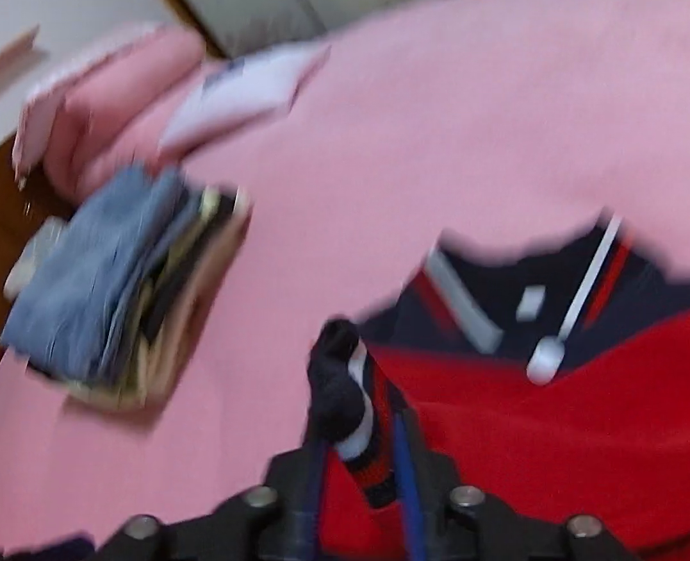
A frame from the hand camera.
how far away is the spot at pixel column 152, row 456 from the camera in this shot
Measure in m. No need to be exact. About 0.30 meters.
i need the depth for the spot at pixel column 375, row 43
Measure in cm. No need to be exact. About 80 centimeters.
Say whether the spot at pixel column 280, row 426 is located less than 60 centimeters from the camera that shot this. Yes.
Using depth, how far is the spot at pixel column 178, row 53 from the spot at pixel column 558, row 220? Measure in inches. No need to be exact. About 49 inches.
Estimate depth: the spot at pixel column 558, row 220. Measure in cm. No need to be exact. About 24 centimeters.
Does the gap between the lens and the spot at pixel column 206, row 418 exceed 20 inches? No.
